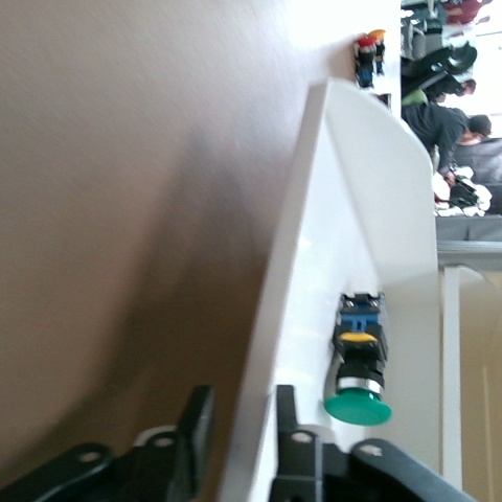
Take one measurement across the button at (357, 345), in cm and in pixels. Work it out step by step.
Real span ~ 9.6 cm
Edge pixels: (357, 294), (357, 425)
Apparent span = 425 - 294 = 131 px
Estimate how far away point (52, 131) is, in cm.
15.8
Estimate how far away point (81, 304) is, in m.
0.174
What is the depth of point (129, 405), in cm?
20.3
